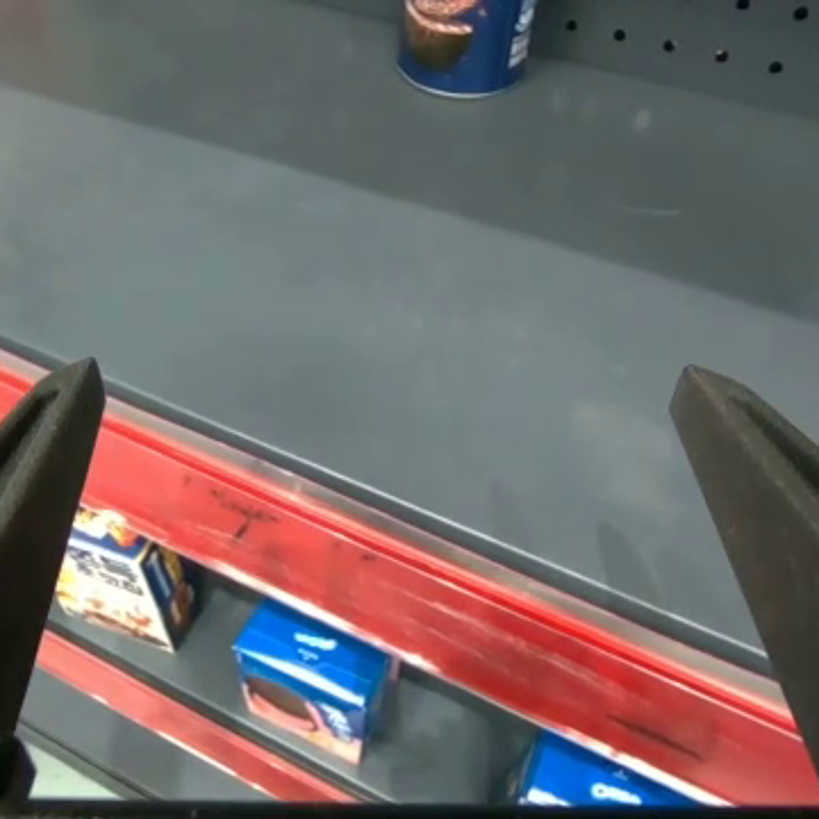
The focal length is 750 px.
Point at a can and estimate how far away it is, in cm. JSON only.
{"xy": [467, 35], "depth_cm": 35.7}
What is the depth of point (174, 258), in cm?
30.4
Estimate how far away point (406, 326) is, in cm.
28.7
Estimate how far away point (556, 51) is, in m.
0.40
